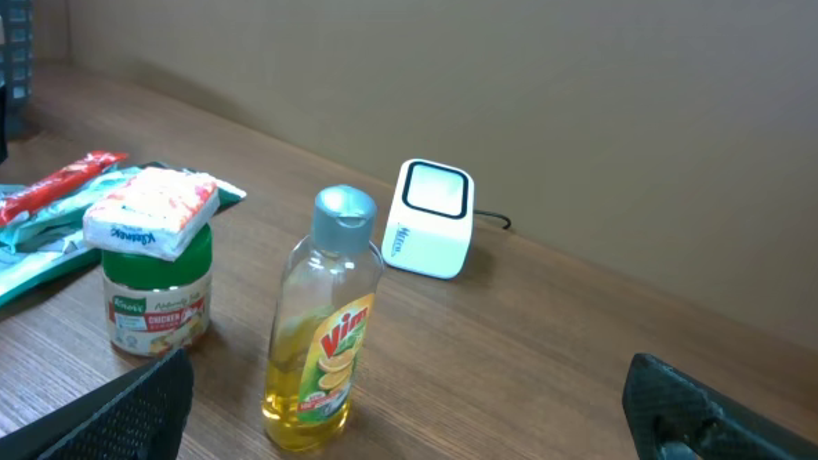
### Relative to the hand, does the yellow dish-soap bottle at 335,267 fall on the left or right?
left

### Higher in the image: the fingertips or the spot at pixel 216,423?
The fingertips.

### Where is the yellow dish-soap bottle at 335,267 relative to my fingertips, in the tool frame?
Left by 38 millimeters / down by 49 millimeters / forward by 122 millimeters.

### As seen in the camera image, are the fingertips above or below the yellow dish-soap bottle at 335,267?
Below.

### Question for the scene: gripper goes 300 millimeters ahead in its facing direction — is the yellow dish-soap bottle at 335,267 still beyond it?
No.

